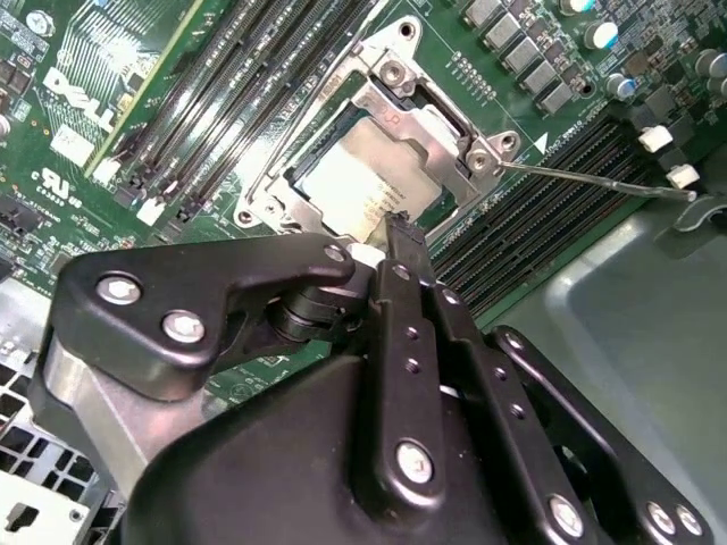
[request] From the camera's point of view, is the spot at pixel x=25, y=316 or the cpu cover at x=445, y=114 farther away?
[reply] spot at pixel x=25, y=316
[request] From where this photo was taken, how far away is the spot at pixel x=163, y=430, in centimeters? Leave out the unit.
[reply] 7
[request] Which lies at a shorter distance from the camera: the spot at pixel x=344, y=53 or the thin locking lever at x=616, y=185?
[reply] thin locking lever at x=616, y=185
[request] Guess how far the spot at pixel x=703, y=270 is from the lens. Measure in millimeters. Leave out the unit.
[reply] 157
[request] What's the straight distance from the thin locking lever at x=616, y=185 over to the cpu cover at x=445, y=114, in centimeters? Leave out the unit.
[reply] 6
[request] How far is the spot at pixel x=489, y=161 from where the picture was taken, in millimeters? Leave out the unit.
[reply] 169
